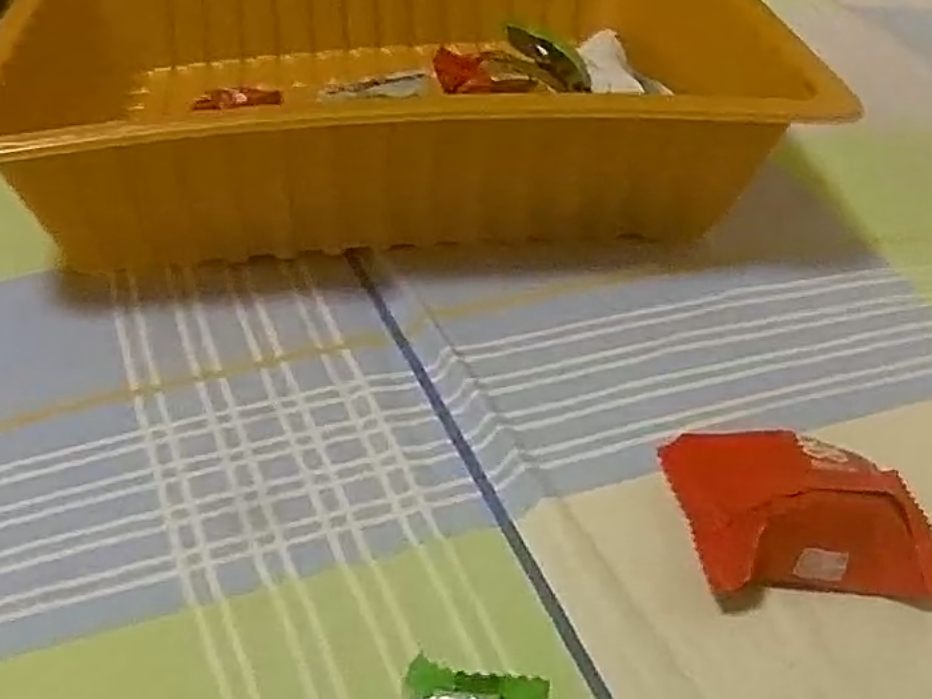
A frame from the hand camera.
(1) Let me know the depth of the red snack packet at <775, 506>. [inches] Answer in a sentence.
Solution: The range from the camera to the red snack packet at <775, 506> is 8.5 in.
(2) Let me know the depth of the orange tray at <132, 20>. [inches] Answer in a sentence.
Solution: The range from the camera to the orange tray at <132, 20> is 15.2 in.
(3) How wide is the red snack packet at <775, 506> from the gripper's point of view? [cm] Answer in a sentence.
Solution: The red snack packet at <775, 506> measures 3.5 cm across.
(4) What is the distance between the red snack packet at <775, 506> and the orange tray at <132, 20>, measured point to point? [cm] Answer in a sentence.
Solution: The orange tray at <132, 20> lies at a distance from the red snack packet at <775, 506> of about 34.4 cm.
